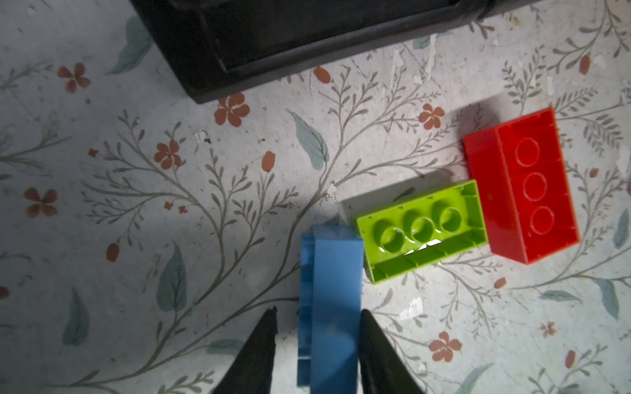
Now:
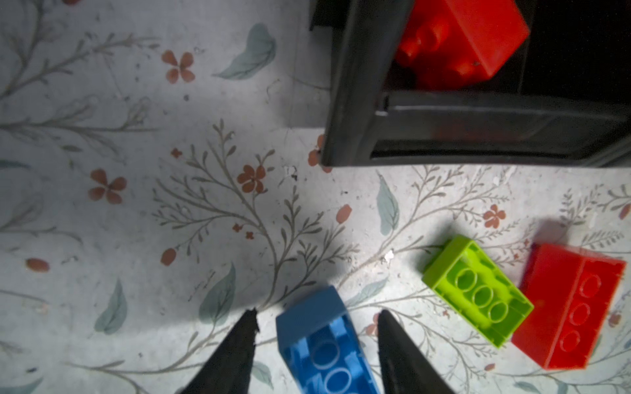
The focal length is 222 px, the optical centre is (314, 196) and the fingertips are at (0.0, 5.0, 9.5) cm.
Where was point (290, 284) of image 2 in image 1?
[238, 247]
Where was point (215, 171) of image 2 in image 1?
[132, 158]
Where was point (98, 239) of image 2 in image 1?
[45, 253]
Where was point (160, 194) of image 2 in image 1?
[89, 195]
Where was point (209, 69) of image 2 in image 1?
[101, 70]
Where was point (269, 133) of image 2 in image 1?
[170, 107]
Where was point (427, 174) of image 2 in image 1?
[340, 96]
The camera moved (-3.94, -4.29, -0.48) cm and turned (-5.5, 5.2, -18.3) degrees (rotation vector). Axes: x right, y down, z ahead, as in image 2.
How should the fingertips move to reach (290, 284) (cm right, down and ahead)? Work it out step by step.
Same point in image 1: (238, 247)
Lens distortion: small
With the camera's turn undone = (238, 247) rotated by (5.5, -5.2, 18.3) degrees = (207, 197)
Disparity in y = 197 - 284 = -87 px
Pixels from centre = 197 - 196 = 1 px
Depth = (focal length * move down - pixels from centre * move ahead) / disparity = (222 * (-4.29) - 1 * (-0.48)) / (-87) = (-952.38 - (-0.48)) / (-87) = -951.9 / (-87) = 10.9 cm
Right of the camera ~ -1.2 cm
Down from the camera ~ 4.0 cm
From the fingertips = (right, down, depth) - fingertips = (-1.2, 4.0, 10.9) - (0.0, 5.0, 9.5) = (-1.2, -1.0, 1.4) cm
If I closed now, would that point be between the fingertips? no
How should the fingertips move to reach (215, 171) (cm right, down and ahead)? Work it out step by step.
Same point in image 1: (132, 158)
Lens distortion: small
With the camera's turn undone = (132, 158) rotated by (5.5, -5.2, 18.3) degrees = (116, 66)
Disparity in y = 66 - 171 = -105 px
Pixels from centre = 66 - 196 = -130 px
Depth = (focal length * move down - pixels from centre * move ahead) / disparity = (222 * (-4.29) - (-130) * (-0.48)) / (-105) = (-952.38 - 62.4) / (-105) = -1014.78 / (-105) = 9.7 cm
Right of the camera = (x - centre x) * depth / focal length = (215 - 314) * 9.7 / 222 = -4.3 cm
Down from the camera = (y - centre y) * depth / focal length = (171 - 196) * 9.7 / 222 = -1.1 cm
From the fingertips = (right, down, depth) - fingertips = (-4.3, -1.1, 9.7) - (0.0, 5.0, 9.5) = (-4.3, -6.1, 0.2) cm
If I closed now, would that point be between the fingertips? no
